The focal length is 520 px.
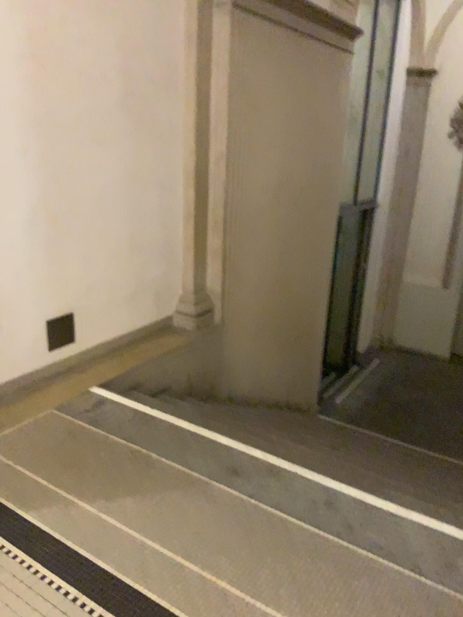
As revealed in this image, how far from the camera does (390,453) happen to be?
4.03 metres

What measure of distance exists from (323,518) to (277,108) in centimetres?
344

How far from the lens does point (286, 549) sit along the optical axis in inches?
78.0

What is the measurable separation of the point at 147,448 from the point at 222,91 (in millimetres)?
2593

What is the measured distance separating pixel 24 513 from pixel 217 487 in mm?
809

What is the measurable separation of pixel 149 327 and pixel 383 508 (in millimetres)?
2354

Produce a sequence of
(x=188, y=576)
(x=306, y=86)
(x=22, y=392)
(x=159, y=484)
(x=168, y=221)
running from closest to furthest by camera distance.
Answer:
(x=188, y=576) → (x=159, y=484) → (x=22, y=392) → (x=168, y=221) → (x=306, y=86)

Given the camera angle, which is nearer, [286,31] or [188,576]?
[188,576]

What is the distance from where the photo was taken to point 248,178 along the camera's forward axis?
4258mm

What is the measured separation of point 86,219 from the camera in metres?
3.26

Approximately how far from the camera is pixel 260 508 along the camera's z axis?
2.19 meters

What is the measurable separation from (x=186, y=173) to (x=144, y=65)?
82 centimetres

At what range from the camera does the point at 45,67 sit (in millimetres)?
2795

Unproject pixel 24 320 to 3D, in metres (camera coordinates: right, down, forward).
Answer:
(-1.22, 0.08, 3.01)

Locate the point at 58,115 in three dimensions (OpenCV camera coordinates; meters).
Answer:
(-0.99, -1.08, 2.92)

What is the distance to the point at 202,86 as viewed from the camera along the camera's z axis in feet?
12.4

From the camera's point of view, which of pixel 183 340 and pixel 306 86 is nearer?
pixel 183 340

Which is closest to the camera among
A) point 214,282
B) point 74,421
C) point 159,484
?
point 159,484

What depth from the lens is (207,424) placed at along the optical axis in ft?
9.72

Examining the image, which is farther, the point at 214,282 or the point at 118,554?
the point at 214,282

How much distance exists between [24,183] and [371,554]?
2480 millimetres

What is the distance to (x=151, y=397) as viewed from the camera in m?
3.59

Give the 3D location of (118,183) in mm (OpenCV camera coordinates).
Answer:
(-760, -821, 3430)
